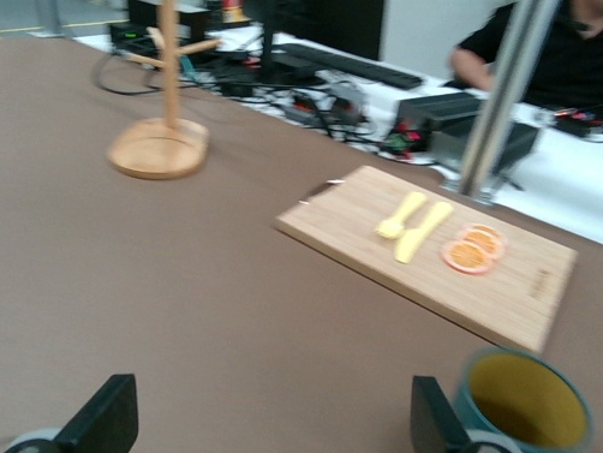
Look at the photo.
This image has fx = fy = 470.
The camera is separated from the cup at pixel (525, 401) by 34.6 cm.
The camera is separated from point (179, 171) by 68.6 cm.
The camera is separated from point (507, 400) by 35.3 cm.
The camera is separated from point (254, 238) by 58.3 cm.
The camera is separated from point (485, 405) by 35.8 cm.
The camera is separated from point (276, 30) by 114.8 cm.
